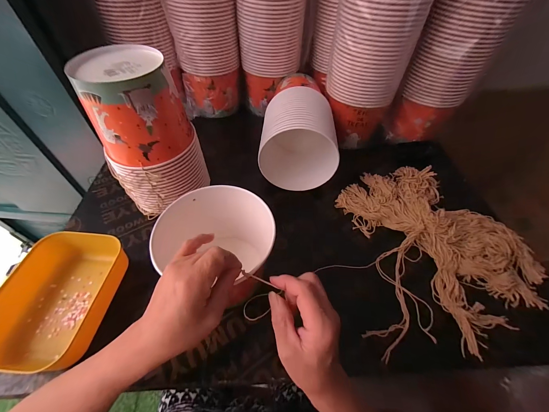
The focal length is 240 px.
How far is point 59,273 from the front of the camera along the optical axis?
40.6 centimetres

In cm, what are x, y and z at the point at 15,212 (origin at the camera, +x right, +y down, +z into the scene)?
(-113.4, 3.0, 103.2)

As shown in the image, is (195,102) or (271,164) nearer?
(271,164)

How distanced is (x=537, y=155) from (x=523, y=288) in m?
1.008

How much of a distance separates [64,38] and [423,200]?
32.69 inches

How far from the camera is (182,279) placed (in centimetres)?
21.3

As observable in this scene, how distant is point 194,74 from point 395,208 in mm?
595

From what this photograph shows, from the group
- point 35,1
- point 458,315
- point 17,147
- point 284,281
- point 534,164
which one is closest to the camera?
point 284,281

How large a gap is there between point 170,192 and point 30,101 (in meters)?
0.486

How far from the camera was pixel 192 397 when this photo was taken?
1.669ft

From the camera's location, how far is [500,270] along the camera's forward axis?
1.359ft

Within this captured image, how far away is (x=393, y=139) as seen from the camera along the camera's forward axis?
0.638 m

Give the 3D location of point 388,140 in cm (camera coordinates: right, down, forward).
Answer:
(30.9, -17.9, 63.9)

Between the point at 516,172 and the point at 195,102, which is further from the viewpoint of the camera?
the point at 516,172

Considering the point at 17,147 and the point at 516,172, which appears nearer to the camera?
the point at 17,147

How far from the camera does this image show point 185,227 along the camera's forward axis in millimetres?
368

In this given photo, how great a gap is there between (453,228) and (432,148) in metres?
0.316

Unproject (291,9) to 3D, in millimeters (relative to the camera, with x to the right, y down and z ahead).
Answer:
(37, -434, 520)

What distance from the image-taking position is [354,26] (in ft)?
1.483

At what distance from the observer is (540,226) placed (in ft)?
3.327

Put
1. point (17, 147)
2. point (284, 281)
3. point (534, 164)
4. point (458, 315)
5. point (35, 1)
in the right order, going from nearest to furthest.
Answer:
point (284, 281), point (458, 315), point (35, 1), point (17, 147), point (534, 164)

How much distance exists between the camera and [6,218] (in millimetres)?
1008

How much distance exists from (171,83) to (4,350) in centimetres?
45.6
